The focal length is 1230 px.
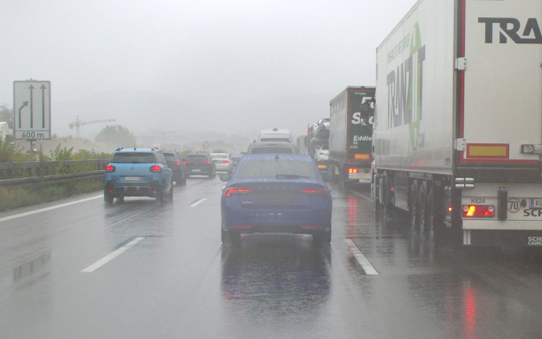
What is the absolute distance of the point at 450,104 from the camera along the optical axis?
1591 centimetres

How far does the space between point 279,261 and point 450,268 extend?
3375 mm

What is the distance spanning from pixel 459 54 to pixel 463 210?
6.60 ft

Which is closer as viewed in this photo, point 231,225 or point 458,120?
point 458,120

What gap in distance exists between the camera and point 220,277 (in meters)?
18.4

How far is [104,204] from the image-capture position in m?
42.1

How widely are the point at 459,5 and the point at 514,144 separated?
6.34 feet

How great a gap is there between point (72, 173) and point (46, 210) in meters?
12.0

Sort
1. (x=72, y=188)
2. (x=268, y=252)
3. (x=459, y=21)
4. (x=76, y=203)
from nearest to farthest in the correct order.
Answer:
(x=459, y=21) → (x=268, y=252) → (x=76, y=203) → (x=72, y=188)

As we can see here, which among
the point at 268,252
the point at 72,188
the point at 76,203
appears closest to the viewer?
the point at 268,252

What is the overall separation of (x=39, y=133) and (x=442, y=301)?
2801cm

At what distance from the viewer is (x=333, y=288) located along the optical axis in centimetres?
1848

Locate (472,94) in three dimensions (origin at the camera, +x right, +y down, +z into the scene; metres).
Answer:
(2.58, -0.95, 15.67)

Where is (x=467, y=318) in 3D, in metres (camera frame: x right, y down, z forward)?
(2.54, 1.90, 15.81)

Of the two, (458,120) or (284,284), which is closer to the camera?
(458,120)

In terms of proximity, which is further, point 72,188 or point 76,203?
point 72,188

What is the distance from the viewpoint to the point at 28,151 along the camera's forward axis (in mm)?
34868

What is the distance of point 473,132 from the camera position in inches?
624

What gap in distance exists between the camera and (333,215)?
18.5m

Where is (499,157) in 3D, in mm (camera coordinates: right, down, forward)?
(2957, -157, 15842)

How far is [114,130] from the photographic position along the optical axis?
42132 mm

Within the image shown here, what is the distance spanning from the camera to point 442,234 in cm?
1582

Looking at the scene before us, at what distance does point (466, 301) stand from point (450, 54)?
320 cm
